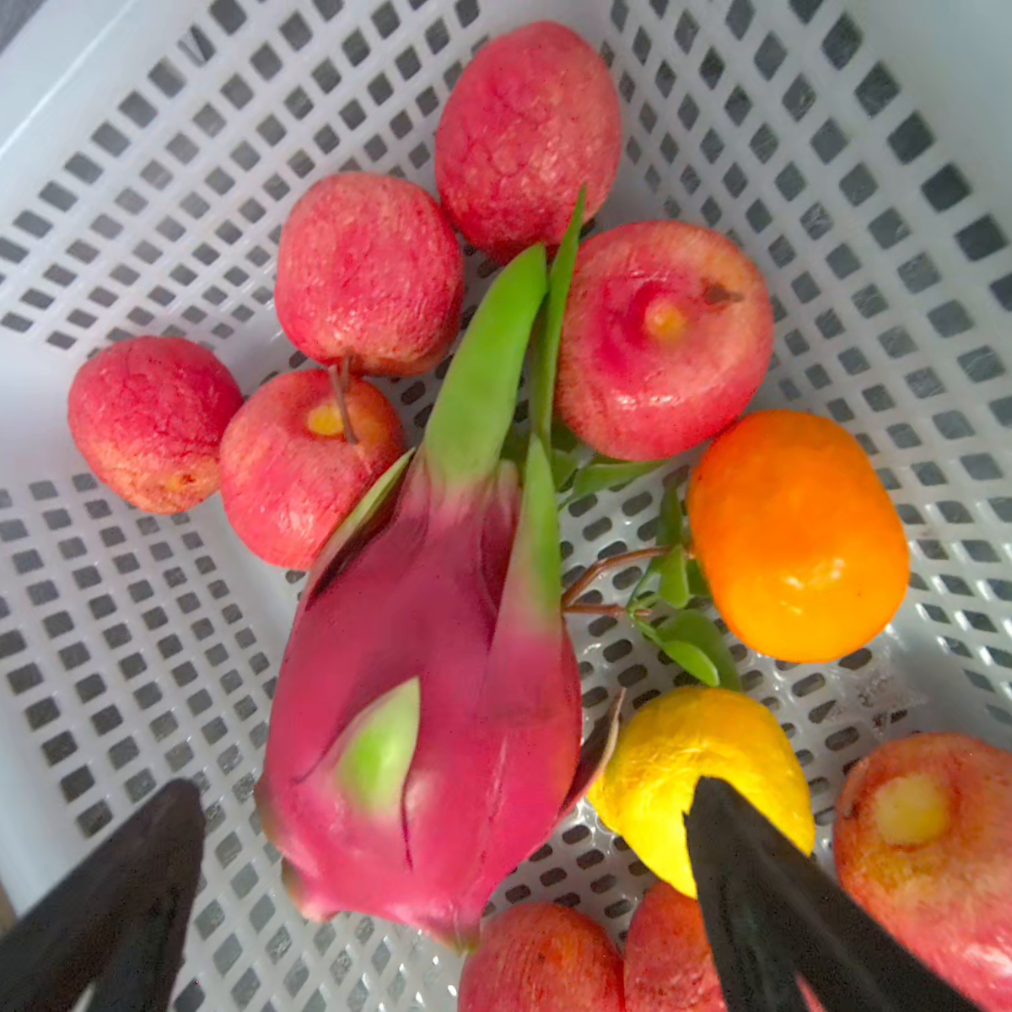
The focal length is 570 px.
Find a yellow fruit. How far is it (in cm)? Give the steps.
Position in the image: (702, 732)
Edges: (604, 822), (794, 752)
Size in the image = √((794 − 604)² + (822 − 752)²) = 202 px
True size ≈ 5.6 cm
Distance = focal length × true size / size in the image = 570 × 5.6 / 202 = 15.8 cm
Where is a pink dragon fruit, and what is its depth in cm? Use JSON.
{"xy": [427, 771], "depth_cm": 12.1}
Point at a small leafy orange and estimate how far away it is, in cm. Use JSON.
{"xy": [793, 514], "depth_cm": 13.2}
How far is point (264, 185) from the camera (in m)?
0.18
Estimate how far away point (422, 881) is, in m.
0.13
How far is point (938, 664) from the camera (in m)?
0.17
